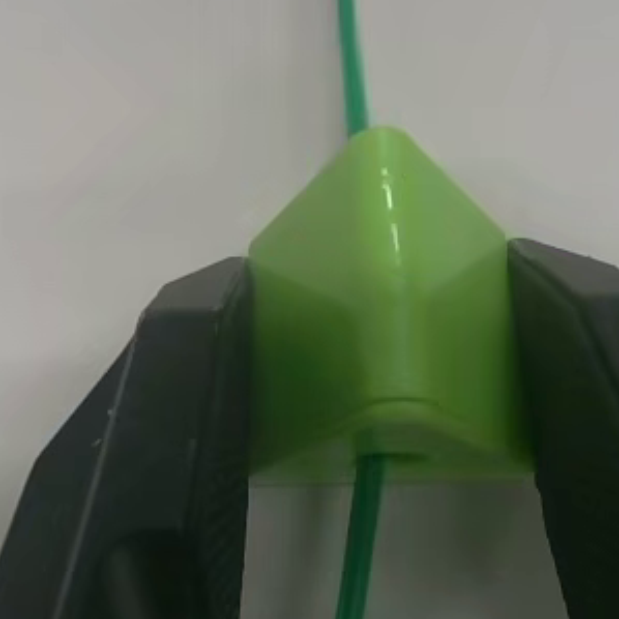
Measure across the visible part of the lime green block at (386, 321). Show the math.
Actual size: about 3.9 cm
Edges: (381, 129), (391, 476)
Size in pixels = sqrt((391 - 381)^2 + (476 - 129)^2) = 347 px
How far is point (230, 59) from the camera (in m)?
0.126
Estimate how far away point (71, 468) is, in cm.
6.4
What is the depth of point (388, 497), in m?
0.090
